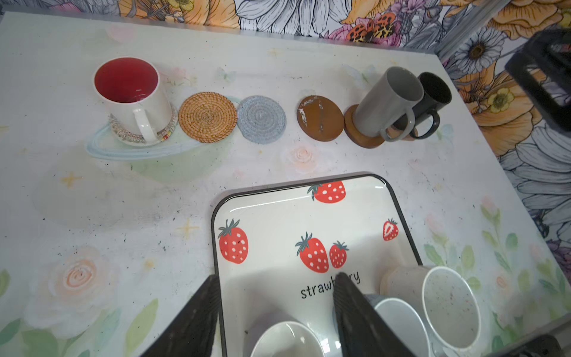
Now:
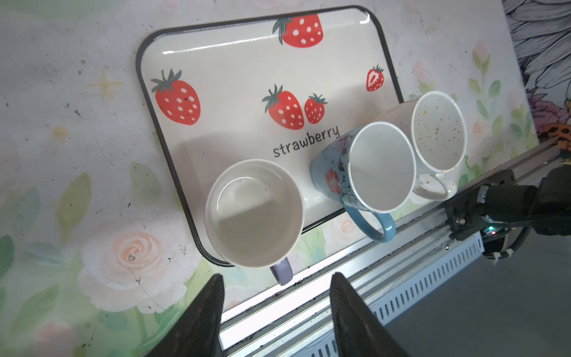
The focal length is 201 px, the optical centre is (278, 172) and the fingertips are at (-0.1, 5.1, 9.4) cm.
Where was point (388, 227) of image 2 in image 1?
out of view
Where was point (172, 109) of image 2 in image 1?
[228, 250]
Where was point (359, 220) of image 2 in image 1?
out of view
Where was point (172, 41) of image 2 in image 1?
[238, 201]
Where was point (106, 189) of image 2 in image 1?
[166, 315]
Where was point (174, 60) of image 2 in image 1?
[237, 214]
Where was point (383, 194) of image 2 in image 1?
out of view
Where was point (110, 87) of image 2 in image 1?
[190, 230]
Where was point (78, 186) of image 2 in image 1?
[148, 310]
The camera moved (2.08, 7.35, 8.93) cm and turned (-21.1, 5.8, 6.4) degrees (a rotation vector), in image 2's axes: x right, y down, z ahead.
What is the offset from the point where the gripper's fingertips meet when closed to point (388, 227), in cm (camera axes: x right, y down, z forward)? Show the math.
Same point in image 1: out of view, so can't triangulate
Depth: about 20.7 cm
Right of the camera: about 11.4 cm
Down from the camera: about 5.4 cm
Offset = (right, down, depth) - fingertips = (11.4, 5.4, 20.7) - (-0.1, 5.1, 9.4) = (11.5, 0.3, 11.3) cm
Between the fingers? no
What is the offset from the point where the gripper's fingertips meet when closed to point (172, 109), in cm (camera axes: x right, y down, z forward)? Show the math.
Same point in image 1: (228, 250)
Lens distortion: small, but non-square pixels can throw off triangulation
Depth: about 23.4 cm
Right of the camera: about -12.3 cm
Down from the camera: about -6.8 cm
Offset = (right, down, depth) - fingertips = (-12.3, -6.8, 23.4) - (-0.1, 5.1, 9.4) = (-12.2, -11.9, 14.0) cm
Between the fingers? no
